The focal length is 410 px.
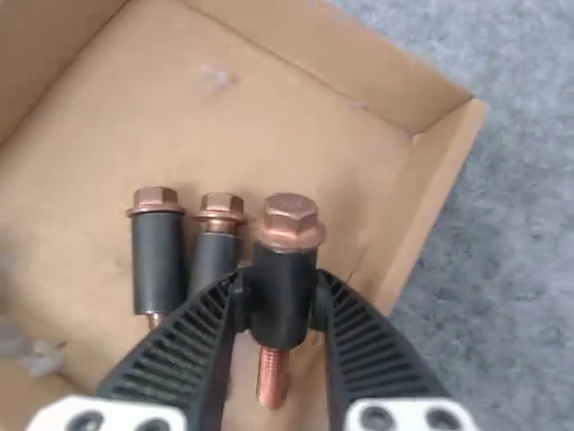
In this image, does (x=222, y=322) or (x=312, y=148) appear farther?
(x=312, y=148)

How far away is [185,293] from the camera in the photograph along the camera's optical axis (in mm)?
162

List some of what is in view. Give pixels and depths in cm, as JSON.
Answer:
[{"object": "assembled bolt", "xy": [288, 260], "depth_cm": 11.5}]

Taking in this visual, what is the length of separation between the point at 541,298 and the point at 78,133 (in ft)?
0.749

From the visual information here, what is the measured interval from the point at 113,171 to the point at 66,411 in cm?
12.7

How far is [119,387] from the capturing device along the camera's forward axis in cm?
7.8

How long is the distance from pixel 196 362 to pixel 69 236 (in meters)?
0.118

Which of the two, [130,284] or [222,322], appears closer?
[222,322]

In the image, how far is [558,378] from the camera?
0.191m

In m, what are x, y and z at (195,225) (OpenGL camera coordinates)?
(-0.039, -0.006, -0.180)

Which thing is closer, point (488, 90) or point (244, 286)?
point (244, 286)

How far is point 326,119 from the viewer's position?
19.3cm

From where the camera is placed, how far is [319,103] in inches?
7.67

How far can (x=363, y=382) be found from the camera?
0.269ft

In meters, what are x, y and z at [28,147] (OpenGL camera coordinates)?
(-0.114, 0.029, -0.182)

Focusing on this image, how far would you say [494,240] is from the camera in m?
0.194

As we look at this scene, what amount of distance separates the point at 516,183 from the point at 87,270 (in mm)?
202

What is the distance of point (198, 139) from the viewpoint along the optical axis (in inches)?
7.39
